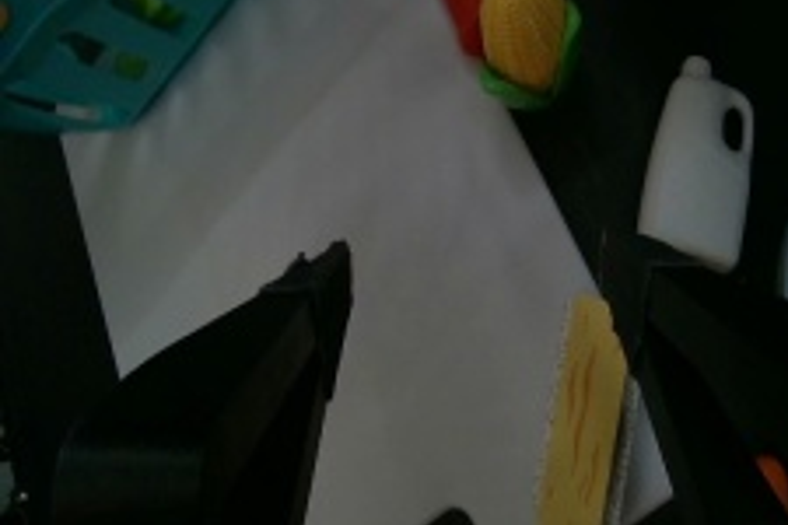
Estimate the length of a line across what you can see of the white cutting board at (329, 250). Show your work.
Real size: about 28.4 cm
Edge pixels: (116, 357), (527, 152)
Size in pixels = sqrt((527 - 116)^2 + (357 - 152)^2) = 459 px
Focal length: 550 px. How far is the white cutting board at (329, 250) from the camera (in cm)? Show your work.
Distance = focal length * real size / size in pixels = 550 * 28.4 / 459 = 34.0 cm
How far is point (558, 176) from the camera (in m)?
0.293
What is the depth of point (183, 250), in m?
0.353
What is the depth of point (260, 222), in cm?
33.9
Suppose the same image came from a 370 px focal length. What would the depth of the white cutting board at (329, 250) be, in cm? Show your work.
Distance = focal length * real size / size in pixels = 370 * 28.4 / 459 = 22.9 cm
